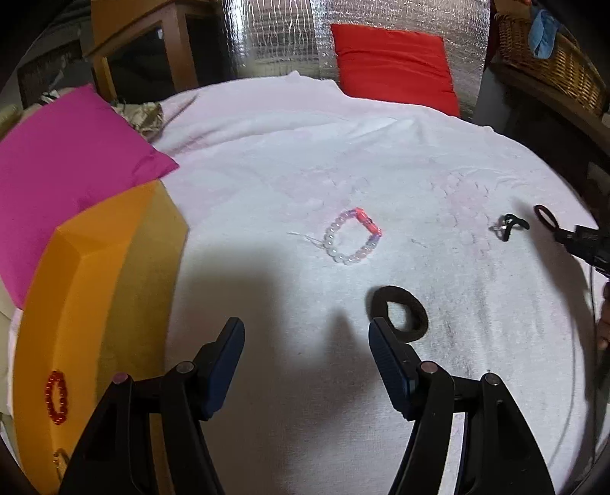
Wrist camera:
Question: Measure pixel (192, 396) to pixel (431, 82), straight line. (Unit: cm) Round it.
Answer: I'd say 85 centimeters.

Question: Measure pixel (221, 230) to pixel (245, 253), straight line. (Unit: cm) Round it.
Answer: I'd say 4 centimeters.

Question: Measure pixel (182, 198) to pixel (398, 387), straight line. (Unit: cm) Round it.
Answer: I'd say 29 centimeters.

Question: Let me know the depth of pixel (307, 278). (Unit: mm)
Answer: It's about 177 millimeters away.

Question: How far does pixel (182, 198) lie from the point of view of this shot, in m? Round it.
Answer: Around 0.26 meters.

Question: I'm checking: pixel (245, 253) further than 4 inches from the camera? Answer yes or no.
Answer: Yes

